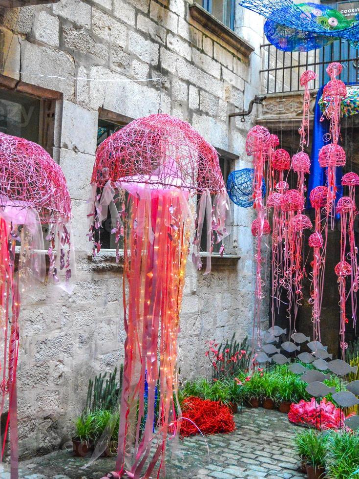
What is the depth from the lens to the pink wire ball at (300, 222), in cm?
554.3
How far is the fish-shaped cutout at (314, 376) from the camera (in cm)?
405.5
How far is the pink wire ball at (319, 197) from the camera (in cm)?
568.8
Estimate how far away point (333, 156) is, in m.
5.16
